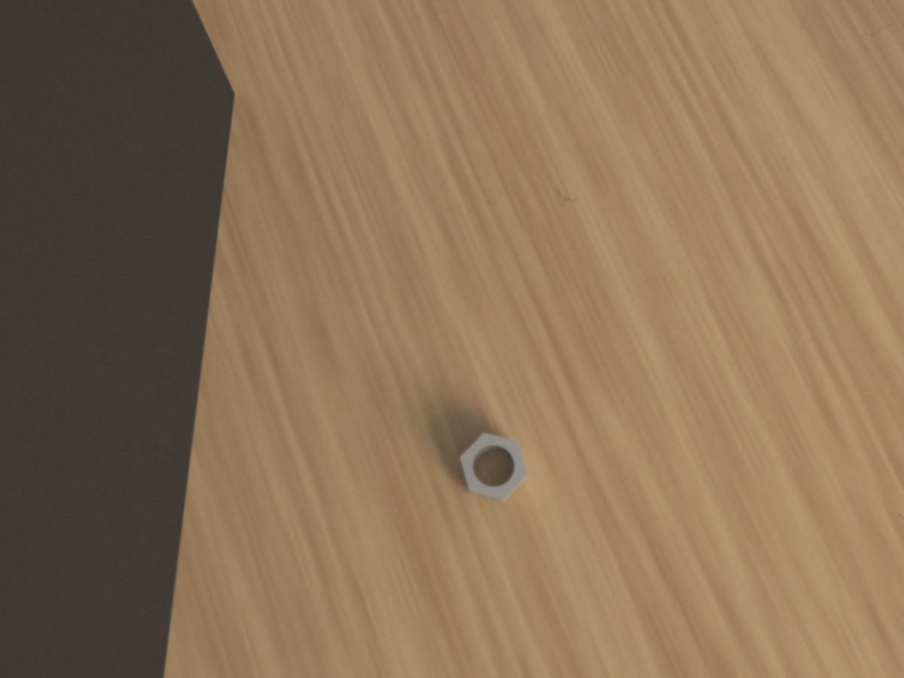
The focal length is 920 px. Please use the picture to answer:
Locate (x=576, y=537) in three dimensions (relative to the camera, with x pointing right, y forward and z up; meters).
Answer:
(0.027, 0.198, -0.043)

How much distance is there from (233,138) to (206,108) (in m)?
0.020

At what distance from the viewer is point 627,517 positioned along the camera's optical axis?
19.9 cm

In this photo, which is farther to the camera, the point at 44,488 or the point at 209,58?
the point at 209,58

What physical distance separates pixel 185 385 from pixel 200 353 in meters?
0.012

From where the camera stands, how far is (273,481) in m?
0.202

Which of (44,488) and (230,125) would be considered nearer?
(44,488)

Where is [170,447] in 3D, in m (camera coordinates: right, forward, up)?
(-0.058, 0.190, -0.023)

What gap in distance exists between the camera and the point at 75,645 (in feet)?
0.484

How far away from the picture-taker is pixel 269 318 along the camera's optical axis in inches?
8.37

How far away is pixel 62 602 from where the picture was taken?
0.466 feet

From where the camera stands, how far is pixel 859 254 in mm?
215

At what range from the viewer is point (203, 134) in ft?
0.672

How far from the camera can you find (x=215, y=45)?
0.766 feet

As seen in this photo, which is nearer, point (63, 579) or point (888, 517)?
point (63, 579)

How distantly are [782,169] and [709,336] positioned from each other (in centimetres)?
4.7

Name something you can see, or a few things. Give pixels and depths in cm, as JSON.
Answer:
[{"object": "nut", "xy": [499, 446], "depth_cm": 19.7}]

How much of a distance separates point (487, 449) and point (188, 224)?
3.18 inches
